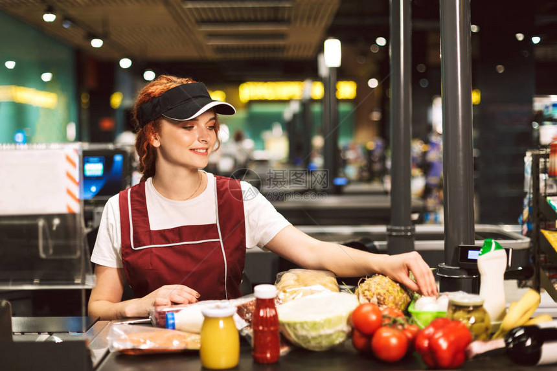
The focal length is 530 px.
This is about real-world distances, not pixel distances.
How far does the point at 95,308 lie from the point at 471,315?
1.26 meters

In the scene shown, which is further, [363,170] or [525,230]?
[363,170]

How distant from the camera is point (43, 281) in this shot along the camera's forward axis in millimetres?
1277

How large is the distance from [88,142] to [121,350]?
1507 cm

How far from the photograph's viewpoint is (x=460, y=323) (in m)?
1.22

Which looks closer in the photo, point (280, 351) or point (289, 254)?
point (280, 351)

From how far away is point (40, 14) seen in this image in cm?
954

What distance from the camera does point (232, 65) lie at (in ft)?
50.7

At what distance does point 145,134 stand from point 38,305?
110 centimetres

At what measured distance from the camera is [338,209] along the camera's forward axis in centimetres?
624

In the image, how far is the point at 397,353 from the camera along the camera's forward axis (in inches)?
47.5

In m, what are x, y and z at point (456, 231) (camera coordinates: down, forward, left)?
(0.17, 1.92, -0.64)

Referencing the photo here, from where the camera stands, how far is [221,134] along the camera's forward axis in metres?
2.48

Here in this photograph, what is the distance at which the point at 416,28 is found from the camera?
11.4m

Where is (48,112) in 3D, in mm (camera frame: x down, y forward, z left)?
(-1517, 11055, 4772)

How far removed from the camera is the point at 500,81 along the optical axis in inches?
326

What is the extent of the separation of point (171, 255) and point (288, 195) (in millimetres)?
571

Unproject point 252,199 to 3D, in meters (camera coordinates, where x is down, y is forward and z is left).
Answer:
(0.06, 2.17, 0.11)

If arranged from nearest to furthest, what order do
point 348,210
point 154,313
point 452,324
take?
point 452,324, point 154,313, point 348,210

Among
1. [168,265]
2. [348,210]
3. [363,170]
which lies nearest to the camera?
[168,265]

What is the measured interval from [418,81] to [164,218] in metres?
15.9

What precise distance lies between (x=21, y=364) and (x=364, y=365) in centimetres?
76

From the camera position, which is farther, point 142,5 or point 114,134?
point 114,134
